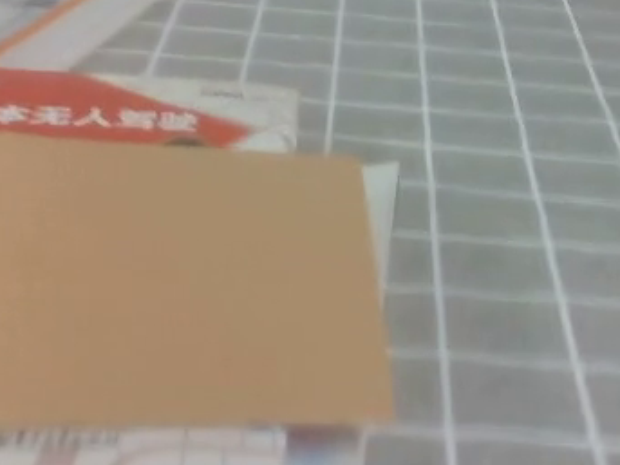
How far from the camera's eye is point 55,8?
55.1 centimetres

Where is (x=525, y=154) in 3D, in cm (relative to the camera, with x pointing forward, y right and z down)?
(49.3, 9.8, -3.5)

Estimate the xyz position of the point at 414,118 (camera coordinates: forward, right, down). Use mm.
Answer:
(517, 50, -54)

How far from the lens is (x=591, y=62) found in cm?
58.1

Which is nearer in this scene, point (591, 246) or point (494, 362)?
point (494, 362)

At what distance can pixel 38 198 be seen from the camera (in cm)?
36.6

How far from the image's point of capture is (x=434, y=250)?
0.425m

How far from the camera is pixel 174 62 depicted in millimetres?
555

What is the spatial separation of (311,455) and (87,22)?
31.8 cm

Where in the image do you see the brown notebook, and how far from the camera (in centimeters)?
[85, 281], 33.6 centimeters

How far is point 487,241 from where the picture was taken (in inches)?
17.00

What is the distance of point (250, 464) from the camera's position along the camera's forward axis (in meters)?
0.292

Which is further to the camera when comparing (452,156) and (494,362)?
(452,156)

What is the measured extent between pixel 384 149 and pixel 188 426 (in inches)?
8.79

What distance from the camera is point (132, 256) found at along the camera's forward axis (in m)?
0.347

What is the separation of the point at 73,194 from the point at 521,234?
0.178 meters

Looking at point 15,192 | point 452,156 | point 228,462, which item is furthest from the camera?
point 452,156

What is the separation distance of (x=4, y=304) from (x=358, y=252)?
10.8 centimetres
